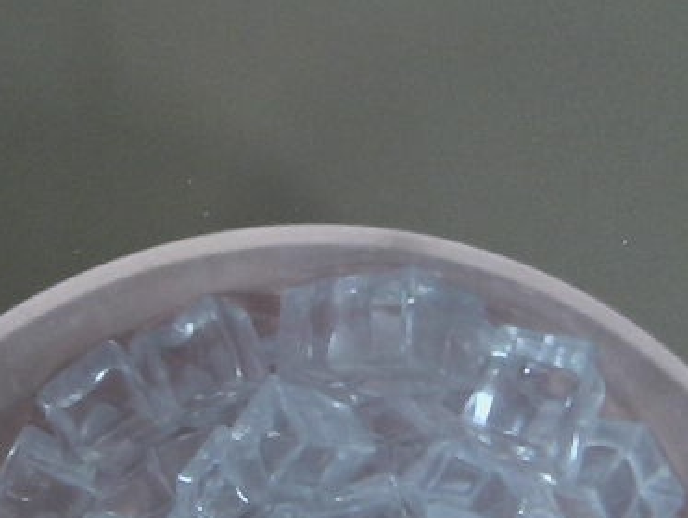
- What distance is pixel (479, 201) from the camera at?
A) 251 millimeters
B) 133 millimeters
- A)
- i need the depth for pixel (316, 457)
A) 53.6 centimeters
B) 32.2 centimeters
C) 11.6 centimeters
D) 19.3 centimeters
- D)
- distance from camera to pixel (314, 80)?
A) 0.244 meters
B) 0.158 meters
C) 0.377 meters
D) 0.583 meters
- A)
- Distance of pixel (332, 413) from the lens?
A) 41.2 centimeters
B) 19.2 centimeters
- B)
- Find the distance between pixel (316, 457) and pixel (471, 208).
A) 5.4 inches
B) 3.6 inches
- B)
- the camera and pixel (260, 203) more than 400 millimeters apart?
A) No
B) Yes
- A)
